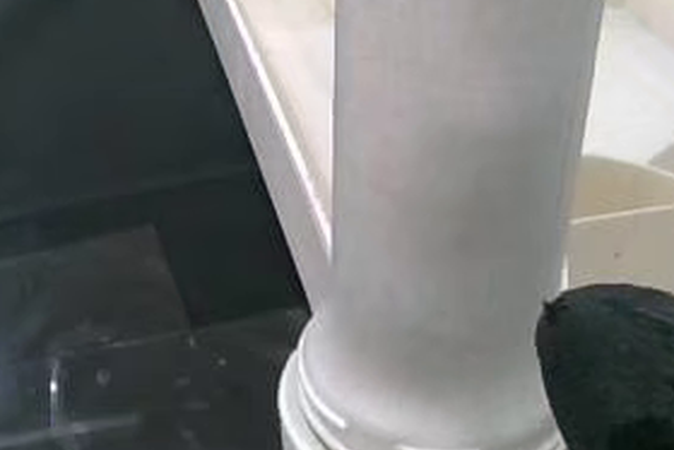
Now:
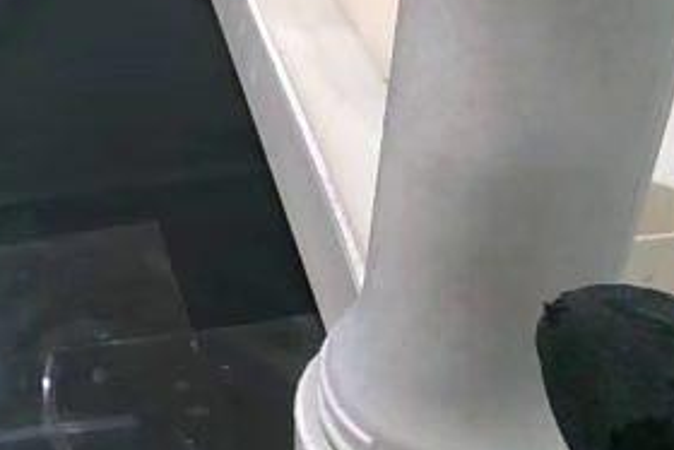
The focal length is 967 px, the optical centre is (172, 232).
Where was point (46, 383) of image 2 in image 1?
[54, 387]
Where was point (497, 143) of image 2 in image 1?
[430, 147]
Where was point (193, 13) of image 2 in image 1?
[183, 18]
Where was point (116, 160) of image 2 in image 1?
[113, 168]
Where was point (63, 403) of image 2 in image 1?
[70, 405]
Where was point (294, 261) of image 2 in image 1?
[286, 256]
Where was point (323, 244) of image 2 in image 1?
[309, 239]
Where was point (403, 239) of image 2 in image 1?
[359, 237]
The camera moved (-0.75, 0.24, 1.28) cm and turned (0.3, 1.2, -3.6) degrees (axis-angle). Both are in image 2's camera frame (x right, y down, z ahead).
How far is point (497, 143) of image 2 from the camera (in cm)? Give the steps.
In image 1: (430, 147)
Lens distortion: small
Without the rotation = (430, 147) rotated by (-0.3, -1.2, 3.6) degrees = (413, 168)
Disparity in x = 413 − 497 = -84 px
Pixels from centre = 413 − 172 = 241 px
Depth = (focal length × move right − pixels from centre × move ahead) ÷ disparity = (967 × (-0.75) − 241 × 1.28) ÷ (-84) = (-725.25 − 308.48) ÷ (-84) = -1033.73 ÷ (-84) = 12.3 cm
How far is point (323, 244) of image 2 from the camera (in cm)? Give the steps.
In image 1: (309, 239)
Lens distortion: small
Without the rotation = (309, 239) rotated by (-0.3, -1.2, 3.6) degrees = (288, 252)
Disparity in x = 288 − 323 = -35 px
Pixels from centre = 288 − 172 = 116 px
Depth = (focal length × move right − pixels from centre × move ahead) ÷ disparity = (967 × (-0.75) − 116 × 1.28) ÷ (-35) = (-725.25 − 148.48) ÷ (-35) = -873.73 ÷ (-35) = 25.0 cm
